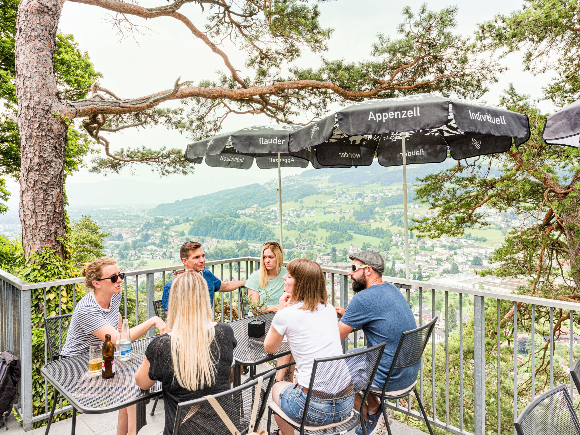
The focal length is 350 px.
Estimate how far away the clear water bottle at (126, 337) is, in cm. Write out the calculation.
Edges: (125, 319), (125, 361)
Real span ≈ 26.6 cm
Span in pixels = 361 − 319 = 42 px
Depth = focal length × real span / span in pixels = 350 × 26.6 / 42 = 221.7 cm
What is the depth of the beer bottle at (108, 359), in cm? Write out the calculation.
Edges: (108, 333), (108, 378)
Real span ≈ 25.3 cm
Span in pixels = 378 − 333 = 45 px
Depth = focal length × real span / span in pixels = 350 × 25.3 / 45 = 196.8 cm
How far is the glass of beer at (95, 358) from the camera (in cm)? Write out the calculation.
Edges: (96, 344), (94, 375)
Real span ≈ 17.5 cm
Span in pixels = √((96 − 94)² + (375 − 344)²) = 31 px
Depth = focal length × real span / span in pixels = 350 × 17.5 / 31 = 197.6 cm
